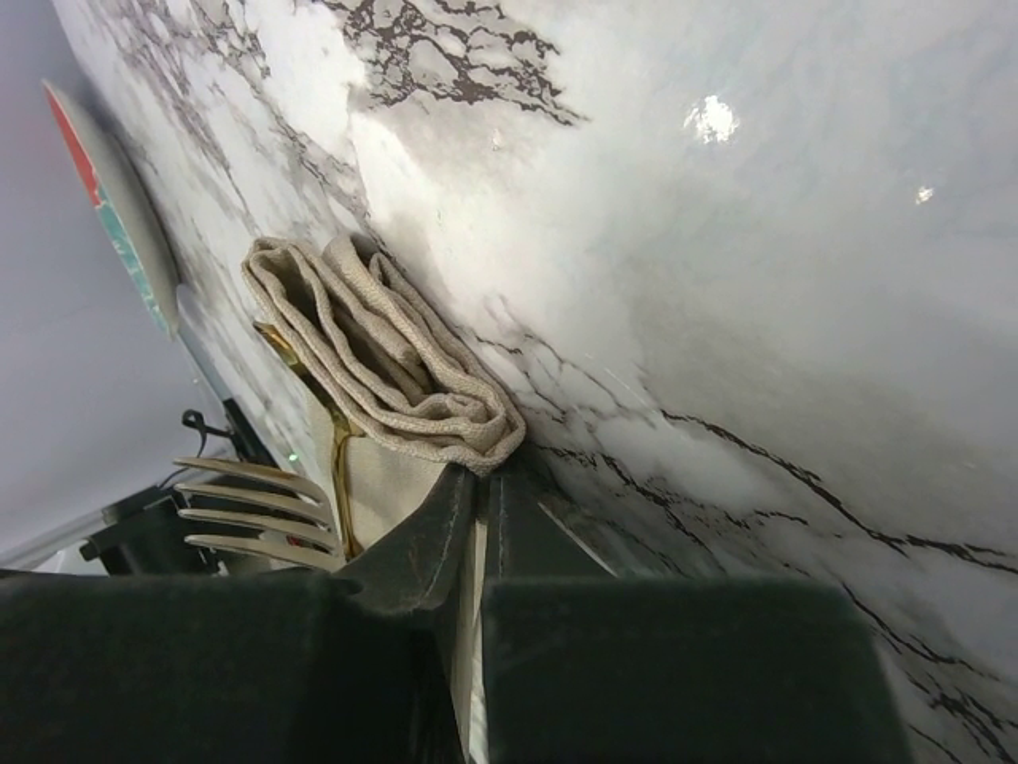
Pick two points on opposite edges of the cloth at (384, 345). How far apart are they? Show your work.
Physical size ≈ 3.1 cm
Opposite edges: (331, 393), (428, 306)
Size in pixels = √((428 − 331)² + (393 − 306)²) = 130 px
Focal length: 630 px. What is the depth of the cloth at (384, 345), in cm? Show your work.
Distance from the camera = focal length × physical size ÷ size in pixels = 630 × 3.1 ÷ 130 = 15.0 cm
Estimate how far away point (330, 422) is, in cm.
21.2
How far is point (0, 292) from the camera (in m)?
0.591
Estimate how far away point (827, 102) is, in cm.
6.0
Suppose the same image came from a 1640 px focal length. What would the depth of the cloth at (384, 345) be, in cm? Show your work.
Distance from the camera = focal length × physical size ÷ size in pixels = 1640 × 3.1 ÷ 130 = 39.1 cm
